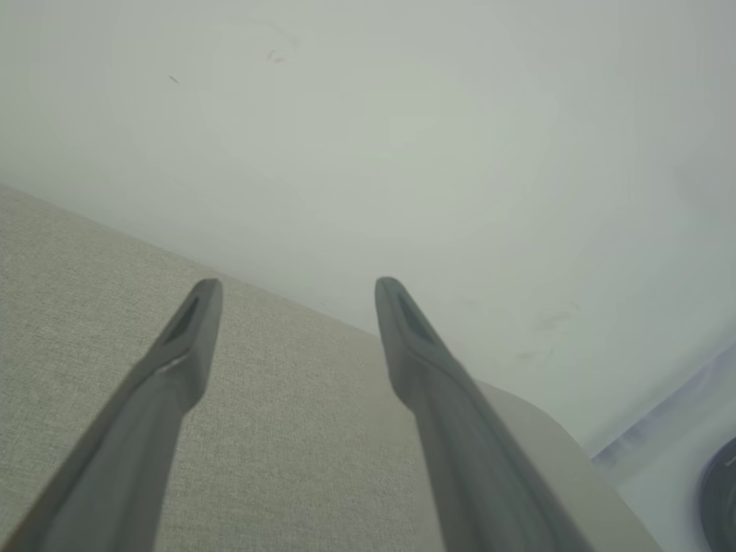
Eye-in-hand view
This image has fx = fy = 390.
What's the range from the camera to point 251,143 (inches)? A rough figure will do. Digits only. 21
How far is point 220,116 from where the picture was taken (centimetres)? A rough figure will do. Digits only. 51
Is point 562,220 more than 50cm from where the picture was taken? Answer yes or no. Yes
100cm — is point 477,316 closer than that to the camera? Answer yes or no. Yes
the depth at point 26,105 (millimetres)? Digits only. 431
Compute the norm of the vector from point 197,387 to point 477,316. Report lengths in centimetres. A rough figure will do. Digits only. 78
